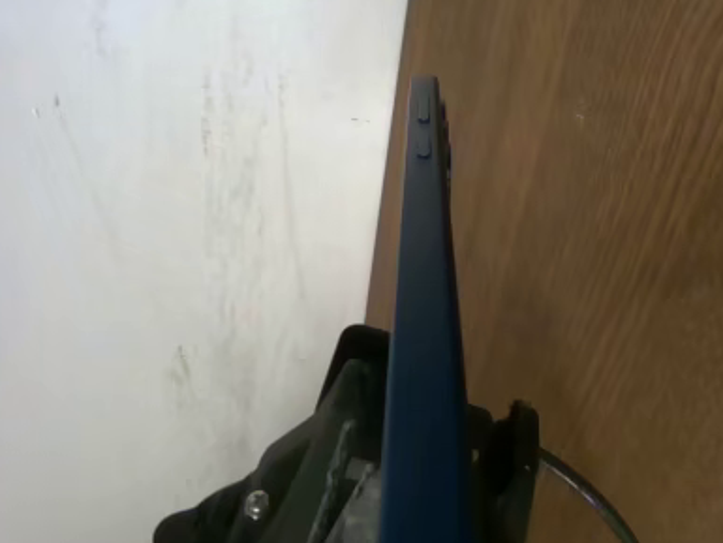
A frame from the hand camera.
1. Could you estimate how far pixel (282, 38) is from the camera in centimeters?
40.1
2. Is the phone located at (425, 277) in excess of 5cm from the lens?
Yes
3. Which one is less deep in the scene, pixel (466, 128) or pixel (543, 55)?
pixel (543, 55)
4. Give me the depth of the pale wall located at (123, 220). [centimeters]
40.8
